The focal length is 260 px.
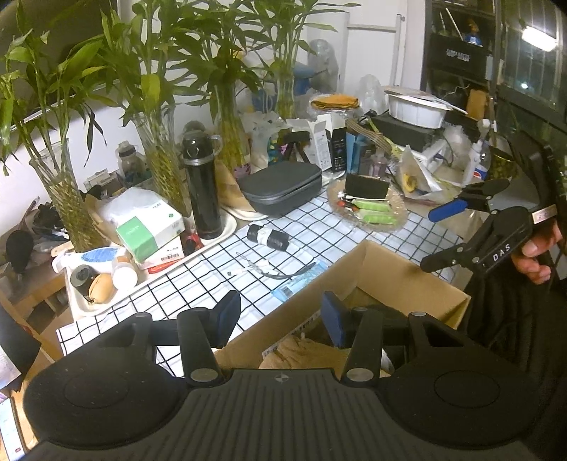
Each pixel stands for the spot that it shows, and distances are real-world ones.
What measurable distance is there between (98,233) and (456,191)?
1085mm

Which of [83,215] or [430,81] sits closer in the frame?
[83,215]

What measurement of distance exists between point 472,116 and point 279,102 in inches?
37.75

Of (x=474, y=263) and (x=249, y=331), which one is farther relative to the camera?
(x=249, y=331)

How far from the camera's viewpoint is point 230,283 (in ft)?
1.642

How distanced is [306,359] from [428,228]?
21.28 inches

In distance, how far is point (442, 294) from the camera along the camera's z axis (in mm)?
279

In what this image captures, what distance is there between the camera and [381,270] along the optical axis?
0.339 meters

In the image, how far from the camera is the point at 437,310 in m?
0.289

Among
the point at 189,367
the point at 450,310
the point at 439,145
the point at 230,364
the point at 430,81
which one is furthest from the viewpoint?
the point at 430,81

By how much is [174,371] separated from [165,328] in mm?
351

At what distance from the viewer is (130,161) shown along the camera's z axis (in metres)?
0.813

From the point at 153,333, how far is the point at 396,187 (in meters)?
0.796

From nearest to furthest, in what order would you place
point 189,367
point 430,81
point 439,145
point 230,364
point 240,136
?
point 189,367 < point 230,364 < point 240,136 < point 439,145 < point 430,81

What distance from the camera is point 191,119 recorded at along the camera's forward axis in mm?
1012

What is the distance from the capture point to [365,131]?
693 millimetres

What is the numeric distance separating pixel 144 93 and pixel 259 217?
1.296 feet

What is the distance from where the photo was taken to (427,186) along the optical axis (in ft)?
2.141

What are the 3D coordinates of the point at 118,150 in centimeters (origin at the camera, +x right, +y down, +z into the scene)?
(-60.0, -31.5, 79.3)

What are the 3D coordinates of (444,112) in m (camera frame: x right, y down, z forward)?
(0.547, -0.416, 0.689)

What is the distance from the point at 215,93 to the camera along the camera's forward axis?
63.6 cm

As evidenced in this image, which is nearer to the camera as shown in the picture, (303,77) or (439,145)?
(439,145)

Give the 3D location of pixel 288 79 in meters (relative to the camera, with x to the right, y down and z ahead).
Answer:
(0.023, -0.513, 0.757)
